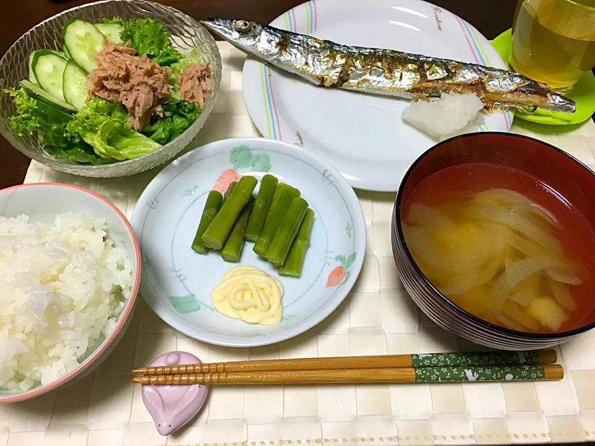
Prompt: Give an estimate of the overall length of the wooden chopstick at (364,376).
(1) 221 mm (2) 461 mm (3) 51 mm (4) 106 mm
Response: 1

Prompt: Estimate the asparagus spear at (229,213)'s real width, not how big it looks in the image.
Response: 11 mm.

Prompt: Find the real distance, not the image one, between the mayonnaise swirl at (249,296) and the asparagus spear at (229,213).
(1) 53 mm (2) 214 mm (3) 107 mm (4) 27 mm
Response: 1

Prompt: how wide would u say the pink rabbit chopstick rest is
(1) 8 mm (2) 32 mm (3) 13 mm (4) 21 mm
Response: 2

Prompt: I'm curious how wide the white oval plate at (200,274) is.
(1) 133 mm (2) 74 mm (3) 23 mm (4) 41 mm
Response: 1

Prompt: What's the length of the vector from the wooden chopstick at (364,376) to the pink rabbit chopstick rest at (173,396)?
(1) 160 mm (2) 265 mm (3) 97 mm (4) 59 mm
Response: 3

Prompt: How wide does the mayonnaise swirl measure?
(1) 5 mm (2) 9 mm (3) 40 mm (4) 19 mm
Response: 3

